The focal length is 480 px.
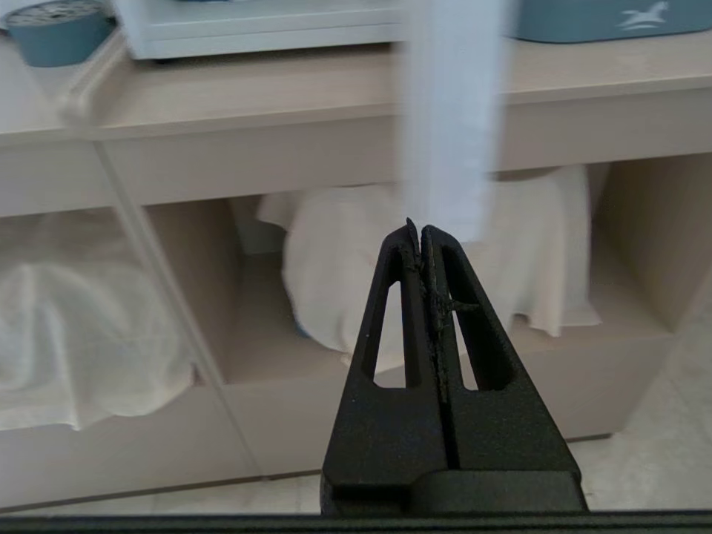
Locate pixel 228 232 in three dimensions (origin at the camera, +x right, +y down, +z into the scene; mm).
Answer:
(-251, -69, 968)

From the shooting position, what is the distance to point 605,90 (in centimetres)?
50.8

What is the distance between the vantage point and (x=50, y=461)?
0.981m

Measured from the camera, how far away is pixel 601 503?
39.83 inches

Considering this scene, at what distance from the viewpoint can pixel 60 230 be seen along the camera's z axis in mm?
831

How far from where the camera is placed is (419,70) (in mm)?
236

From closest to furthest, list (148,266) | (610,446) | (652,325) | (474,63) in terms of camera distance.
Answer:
(474,63)
(148,266)
(652,325)
(610,446)

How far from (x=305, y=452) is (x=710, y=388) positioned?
1025mm

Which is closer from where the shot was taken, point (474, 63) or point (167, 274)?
point (474, 63)

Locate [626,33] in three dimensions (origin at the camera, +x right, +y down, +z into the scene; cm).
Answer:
(33.9, -29.3, 58.7)

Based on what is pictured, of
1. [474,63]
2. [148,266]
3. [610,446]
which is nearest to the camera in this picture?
[474,63]

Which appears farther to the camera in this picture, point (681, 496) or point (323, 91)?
point (681, 496)

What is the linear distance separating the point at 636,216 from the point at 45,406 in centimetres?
113.0

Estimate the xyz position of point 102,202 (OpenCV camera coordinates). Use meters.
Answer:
(-0.298, -0.077, 0.584)

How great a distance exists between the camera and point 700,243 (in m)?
0.751

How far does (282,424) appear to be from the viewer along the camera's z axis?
94.9 cm

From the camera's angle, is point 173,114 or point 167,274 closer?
point 173,114

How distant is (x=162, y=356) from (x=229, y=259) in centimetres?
22.0

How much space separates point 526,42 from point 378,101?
24.6 centimetres

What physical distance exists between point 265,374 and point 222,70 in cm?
50.4

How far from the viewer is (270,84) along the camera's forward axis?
21.89 inches

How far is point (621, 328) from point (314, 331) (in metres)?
0.562

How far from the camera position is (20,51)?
0.646 m
